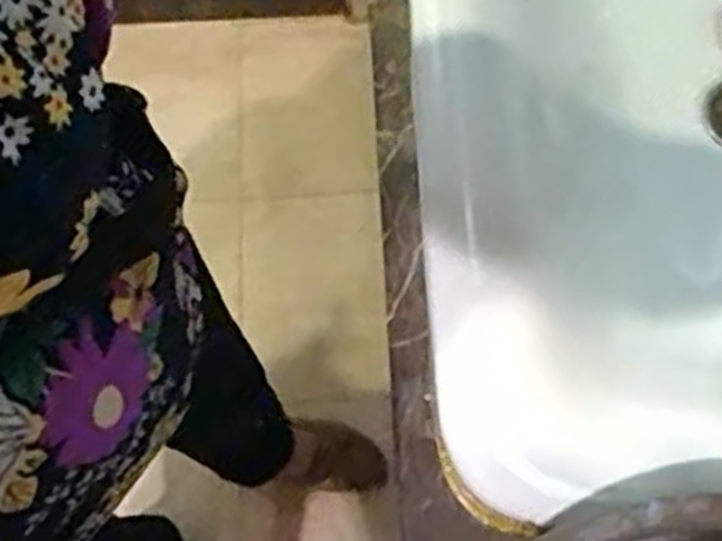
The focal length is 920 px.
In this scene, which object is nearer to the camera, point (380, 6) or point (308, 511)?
point (380, 6)

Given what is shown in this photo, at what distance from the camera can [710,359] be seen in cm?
49.1

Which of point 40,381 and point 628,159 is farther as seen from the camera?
point 628,159

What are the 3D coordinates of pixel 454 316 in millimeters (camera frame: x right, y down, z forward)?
(47, 23, 457)

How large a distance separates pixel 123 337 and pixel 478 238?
182 mm

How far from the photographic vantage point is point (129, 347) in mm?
410

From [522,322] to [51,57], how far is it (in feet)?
0.896

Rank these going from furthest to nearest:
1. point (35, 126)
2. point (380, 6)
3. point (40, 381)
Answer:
1. point (380, 6)
2. point (40, 381)
3. point (35, 126)

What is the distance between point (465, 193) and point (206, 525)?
2.665ft

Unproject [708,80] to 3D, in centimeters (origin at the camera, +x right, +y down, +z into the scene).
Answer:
(24.4, -13.3, 62.8)

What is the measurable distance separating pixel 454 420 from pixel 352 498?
2.530 ft

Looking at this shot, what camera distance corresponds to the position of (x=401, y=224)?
569mm

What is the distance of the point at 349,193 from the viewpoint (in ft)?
4.451

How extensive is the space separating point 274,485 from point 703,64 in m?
0.777

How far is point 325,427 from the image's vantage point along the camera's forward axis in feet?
3.951

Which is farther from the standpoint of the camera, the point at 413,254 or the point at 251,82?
the point at 251,82

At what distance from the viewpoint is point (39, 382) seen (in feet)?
1.207

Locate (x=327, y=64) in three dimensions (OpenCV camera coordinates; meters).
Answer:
(-0.048, -0.312, 1.389)

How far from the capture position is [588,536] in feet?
1.093

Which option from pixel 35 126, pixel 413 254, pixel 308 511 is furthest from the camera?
pixel 308 511

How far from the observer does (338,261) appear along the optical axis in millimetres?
1332

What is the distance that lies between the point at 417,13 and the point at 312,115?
34.80 inches

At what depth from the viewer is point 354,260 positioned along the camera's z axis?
1.335 meters
